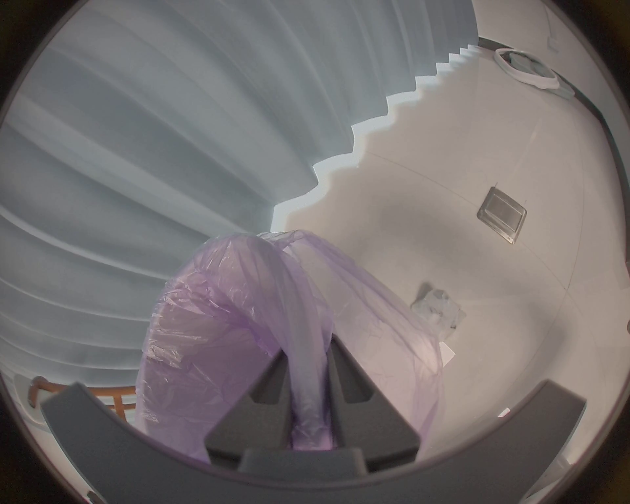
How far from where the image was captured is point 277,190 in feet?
1.629

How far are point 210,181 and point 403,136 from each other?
0.586m

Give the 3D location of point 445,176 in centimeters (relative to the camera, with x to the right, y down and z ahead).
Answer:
(35.4, -20.6, 36.2)

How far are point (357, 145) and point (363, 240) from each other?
14.06 inches

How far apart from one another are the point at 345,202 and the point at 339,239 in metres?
0.117

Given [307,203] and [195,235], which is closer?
[195,235]

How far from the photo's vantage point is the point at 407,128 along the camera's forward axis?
449 millimetres

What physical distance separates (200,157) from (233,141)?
8.7 centimetres

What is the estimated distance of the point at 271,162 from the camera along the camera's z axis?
1.285ft

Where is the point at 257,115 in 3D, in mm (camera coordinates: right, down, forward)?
(-114, -271, 270)

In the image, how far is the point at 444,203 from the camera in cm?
35.0

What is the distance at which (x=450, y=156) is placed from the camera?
364mm

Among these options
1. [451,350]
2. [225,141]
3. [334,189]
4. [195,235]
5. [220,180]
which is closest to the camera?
[451,350]

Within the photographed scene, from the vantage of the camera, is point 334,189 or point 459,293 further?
point 334,189

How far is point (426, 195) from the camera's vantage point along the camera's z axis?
377 millimetres

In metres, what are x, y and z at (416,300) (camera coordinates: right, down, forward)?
(0.224, 0.106, 0.331)

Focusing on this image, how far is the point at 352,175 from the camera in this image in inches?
19.58

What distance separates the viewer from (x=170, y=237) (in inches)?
14.11

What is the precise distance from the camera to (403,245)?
0.377 m

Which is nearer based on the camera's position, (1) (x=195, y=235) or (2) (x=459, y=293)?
(2) (x=459, y=293)

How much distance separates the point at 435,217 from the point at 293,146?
0.390 metres

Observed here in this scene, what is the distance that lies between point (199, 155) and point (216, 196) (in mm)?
106

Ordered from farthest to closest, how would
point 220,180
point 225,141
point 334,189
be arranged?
point 334,189, point 220,180, point 225,141
